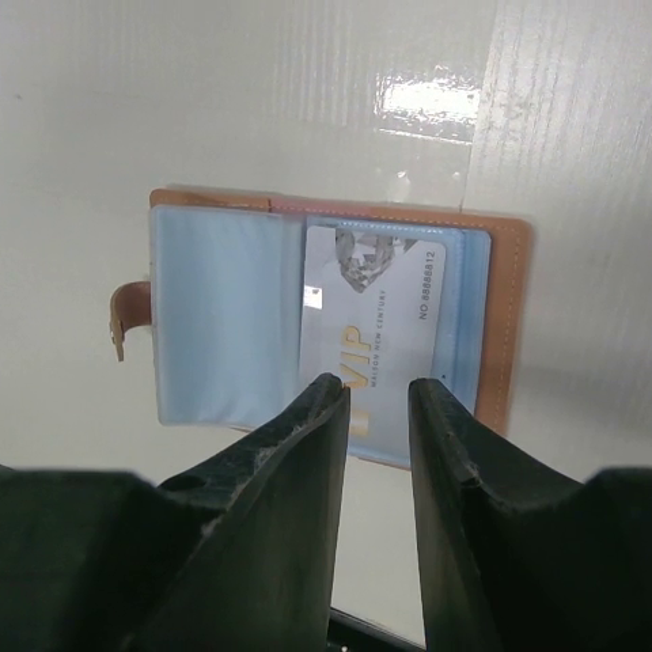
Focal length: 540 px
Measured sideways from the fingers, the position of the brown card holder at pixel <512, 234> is 4.6 centimetres to the right.
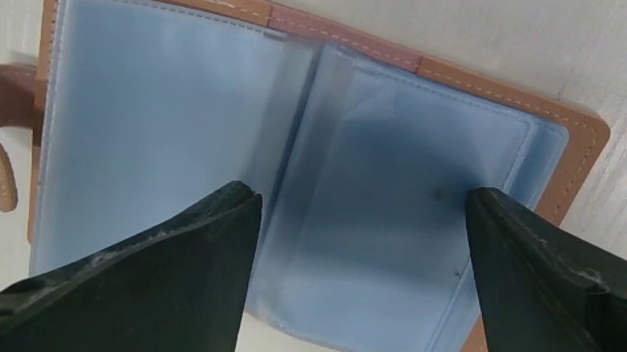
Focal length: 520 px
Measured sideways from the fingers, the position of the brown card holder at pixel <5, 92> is 10.2 centimetres to the left.
